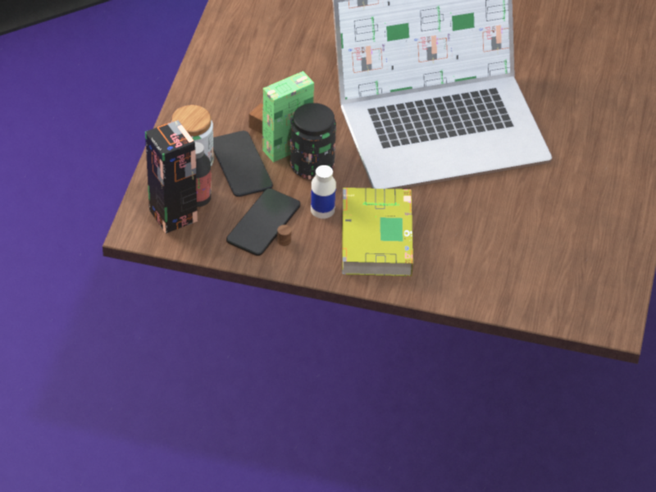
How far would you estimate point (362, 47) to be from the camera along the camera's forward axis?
393.0cm

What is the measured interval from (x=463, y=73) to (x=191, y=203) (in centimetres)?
64.3

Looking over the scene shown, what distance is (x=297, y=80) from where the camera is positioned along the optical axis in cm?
379.0

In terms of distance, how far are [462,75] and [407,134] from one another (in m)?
0.185

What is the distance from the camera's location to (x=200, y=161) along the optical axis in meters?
3.720

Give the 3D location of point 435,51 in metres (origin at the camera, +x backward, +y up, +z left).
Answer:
(-3.972, 0.379, -0.210)

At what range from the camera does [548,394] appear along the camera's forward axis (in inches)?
172.84

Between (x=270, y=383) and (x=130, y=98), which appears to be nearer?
(x=270, y=383)

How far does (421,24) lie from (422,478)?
0.955 m

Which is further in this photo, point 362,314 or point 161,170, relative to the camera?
point 362,314

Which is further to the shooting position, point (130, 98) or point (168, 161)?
point (130, 98)

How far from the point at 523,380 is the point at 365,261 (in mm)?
872

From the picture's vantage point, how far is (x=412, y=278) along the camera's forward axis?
3.687 meters

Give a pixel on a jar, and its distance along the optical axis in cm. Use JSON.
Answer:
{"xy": [312, 139], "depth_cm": 376.3}

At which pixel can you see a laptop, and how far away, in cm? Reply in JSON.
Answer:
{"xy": [433, 90], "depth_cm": 400.4}

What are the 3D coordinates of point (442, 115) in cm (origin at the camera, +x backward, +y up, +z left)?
(-395.6, 25.3, -22.1)

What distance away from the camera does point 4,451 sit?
4.248 meters

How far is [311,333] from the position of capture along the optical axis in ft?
14.722

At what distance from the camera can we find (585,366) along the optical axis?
175.01 inches
